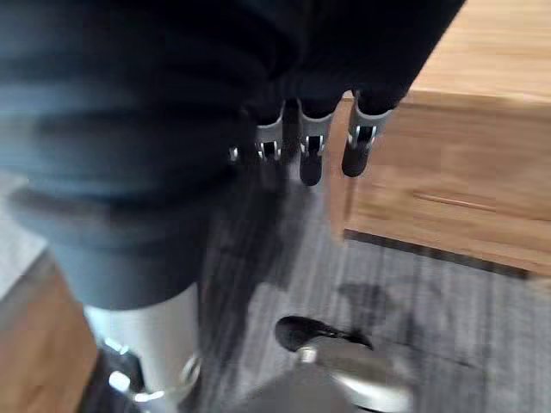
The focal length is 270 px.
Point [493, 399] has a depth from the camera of 58.5 cm.
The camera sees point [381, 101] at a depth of 12.7 cm.
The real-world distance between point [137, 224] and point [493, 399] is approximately 83.6 cm.
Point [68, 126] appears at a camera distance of 6.2 cm.
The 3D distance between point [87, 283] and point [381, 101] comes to 16.4 cm.
